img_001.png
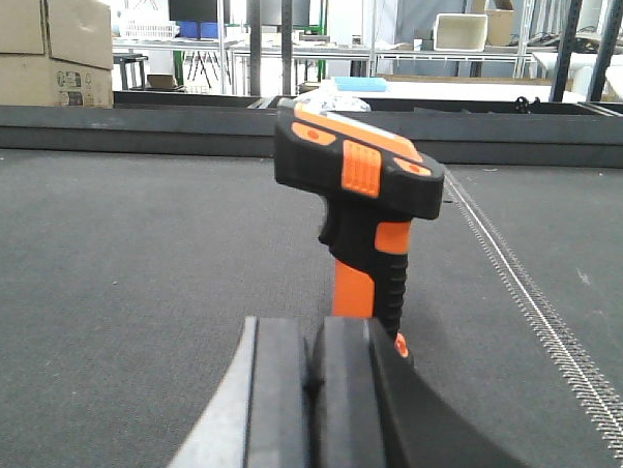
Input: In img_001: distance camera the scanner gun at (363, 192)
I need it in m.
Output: 0.269m
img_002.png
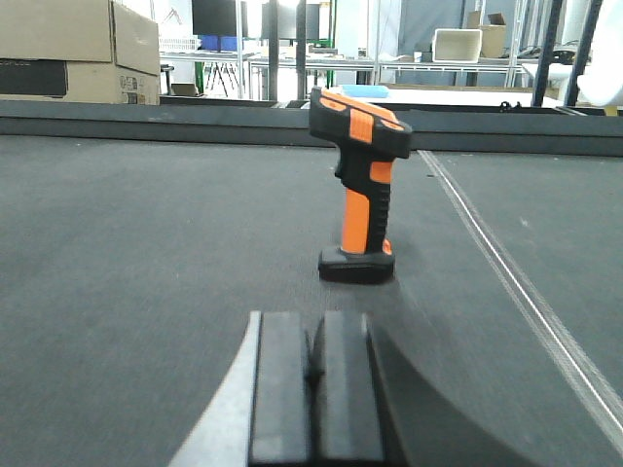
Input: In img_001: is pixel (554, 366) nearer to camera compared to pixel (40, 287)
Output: yes
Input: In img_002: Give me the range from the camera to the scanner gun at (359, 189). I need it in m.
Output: 0.451m
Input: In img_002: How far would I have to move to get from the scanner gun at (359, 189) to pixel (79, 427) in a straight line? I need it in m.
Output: 0.288m
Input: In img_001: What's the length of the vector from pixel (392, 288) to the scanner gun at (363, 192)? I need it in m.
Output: 0.072m
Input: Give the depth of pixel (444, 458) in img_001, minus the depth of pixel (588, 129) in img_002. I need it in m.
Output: -0.924m
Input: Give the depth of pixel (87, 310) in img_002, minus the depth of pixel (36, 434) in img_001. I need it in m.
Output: 0.118m
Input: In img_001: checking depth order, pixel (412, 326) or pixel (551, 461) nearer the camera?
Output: pixel (551, 461)
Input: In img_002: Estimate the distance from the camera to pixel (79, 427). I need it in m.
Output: 0.297m
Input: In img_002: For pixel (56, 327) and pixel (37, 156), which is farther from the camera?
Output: pixel (37, 156)
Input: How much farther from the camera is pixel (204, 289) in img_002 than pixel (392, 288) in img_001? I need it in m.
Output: 0.150m
